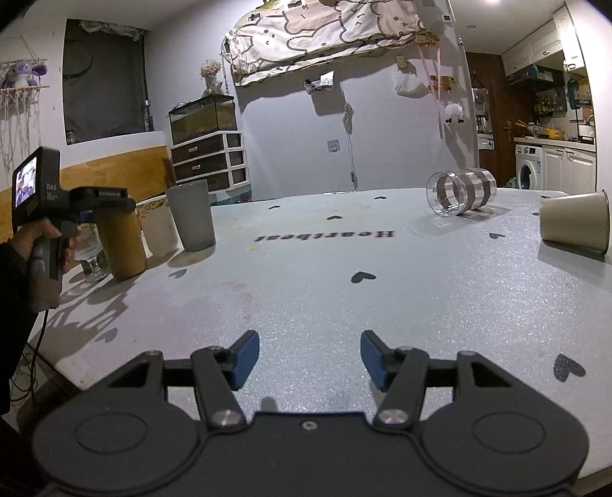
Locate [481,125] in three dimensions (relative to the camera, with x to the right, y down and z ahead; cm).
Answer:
(192.7, -160.8, 254.9)

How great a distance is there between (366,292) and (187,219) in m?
0.320

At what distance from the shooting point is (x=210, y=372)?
0.249ft

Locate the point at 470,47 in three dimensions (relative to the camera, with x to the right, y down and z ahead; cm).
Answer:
(172.0, -238.3, 205.4)

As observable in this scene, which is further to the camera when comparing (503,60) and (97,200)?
(503,60)

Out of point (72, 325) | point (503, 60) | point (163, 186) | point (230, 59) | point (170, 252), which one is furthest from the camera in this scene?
point (503, 60)

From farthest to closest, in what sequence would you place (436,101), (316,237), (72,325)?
(436,101), (316,237), (72,325)

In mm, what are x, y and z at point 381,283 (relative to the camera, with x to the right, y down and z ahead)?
(65, 17, 264)

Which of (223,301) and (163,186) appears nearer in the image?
(223,301)

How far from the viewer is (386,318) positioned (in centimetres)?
21.3

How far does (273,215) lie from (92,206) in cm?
38.4

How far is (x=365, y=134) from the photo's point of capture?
117.1 centimetres

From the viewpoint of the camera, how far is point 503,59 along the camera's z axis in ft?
6.620

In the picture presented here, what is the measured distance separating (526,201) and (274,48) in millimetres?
1240

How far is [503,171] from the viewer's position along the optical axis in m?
2.615

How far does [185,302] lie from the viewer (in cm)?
28.4

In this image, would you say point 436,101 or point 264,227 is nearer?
point 264,227

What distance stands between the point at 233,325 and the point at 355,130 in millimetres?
1182

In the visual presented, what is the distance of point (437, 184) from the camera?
424 mm

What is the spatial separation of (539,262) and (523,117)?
3.411m

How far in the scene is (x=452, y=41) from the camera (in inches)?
33.22

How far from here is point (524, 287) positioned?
0.685 feet

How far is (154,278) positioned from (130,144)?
1.329 meters
